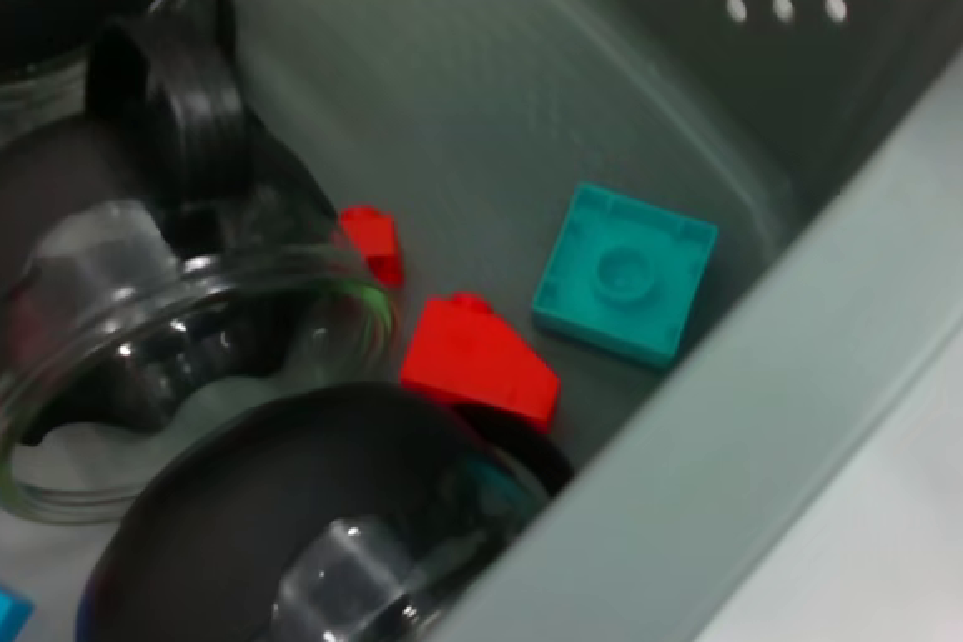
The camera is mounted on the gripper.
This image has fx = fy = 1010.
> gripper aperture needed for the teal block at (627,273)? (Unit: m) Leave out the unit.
0.032
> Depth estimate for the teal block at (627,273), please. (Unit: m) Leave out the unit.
0.221
